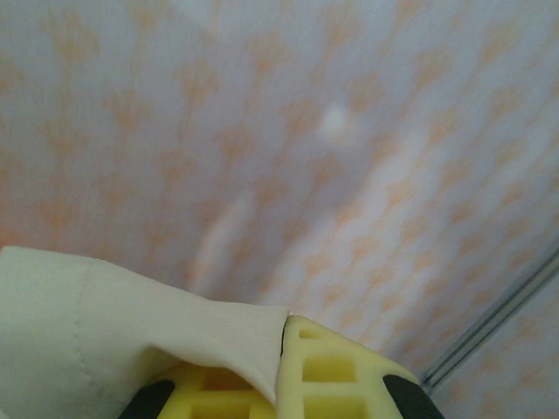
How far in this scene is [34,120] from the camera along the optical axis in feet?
1.374

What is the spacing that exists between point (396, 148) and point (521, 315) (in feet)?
1.770

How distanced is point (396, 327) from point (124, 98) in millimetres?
722

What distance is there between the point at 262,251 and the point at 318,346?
1.720 ft

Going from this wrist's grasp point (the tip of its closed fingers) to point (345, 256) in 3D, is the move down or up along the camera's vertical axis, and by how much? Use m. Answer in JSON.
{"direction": "down", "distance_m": 0.050}

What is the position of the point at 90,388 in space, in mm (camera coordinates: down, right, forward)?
(37, -38, 71)

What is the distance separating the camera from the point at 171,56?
40.4 cm

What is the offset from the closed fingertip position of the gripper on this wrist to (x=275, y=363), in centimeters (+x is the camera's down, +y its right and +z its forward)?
(-0.4, -0.1, -2.5)

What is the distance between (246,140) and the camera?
0.479m

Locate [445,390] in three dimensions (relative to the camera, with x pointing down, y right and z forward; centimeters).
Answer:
(47.3, 44.5, 89.1)

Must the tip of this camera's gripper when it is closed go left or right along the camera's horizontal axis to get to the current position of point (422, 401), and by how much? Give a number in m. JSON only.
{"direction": "right", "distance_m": 0.023}

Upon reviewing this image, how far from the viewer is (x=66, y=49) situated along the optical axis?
0.383 metres

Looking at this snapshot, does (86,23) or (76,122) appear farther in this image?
(76,122)

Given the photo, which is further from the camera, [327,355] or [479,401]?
[479,401]

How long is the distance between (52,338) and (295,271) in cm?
58.0

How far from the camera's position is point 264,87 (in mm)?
442

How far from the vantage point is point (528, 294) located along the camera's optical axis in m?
0.737

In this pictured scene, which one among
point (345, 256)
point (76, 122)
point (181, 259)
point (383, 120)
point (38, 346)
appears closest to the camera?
point (38, 346)

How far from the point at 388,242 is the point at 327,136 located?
0.832 feet

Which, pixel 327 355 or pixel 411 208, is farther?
pixel 411 208

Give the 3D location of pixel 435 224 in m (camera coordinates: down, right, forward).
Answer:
(0.026, 0.294, 0.627)

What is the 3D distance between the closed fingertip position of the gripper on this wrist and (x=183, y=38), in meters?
0.397

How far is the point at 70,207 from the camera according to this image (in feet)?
1.612

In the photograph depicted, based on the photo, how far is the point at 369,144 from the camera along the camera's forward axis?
513mm

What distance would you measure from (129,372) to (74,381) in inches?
0.45

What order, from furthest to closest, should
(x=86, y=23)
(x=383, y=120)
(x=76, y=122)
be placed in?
(x=383, y=120), (x=76, y=122), (x=86, y=23)

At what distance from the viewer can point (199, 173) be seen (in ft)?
1.623
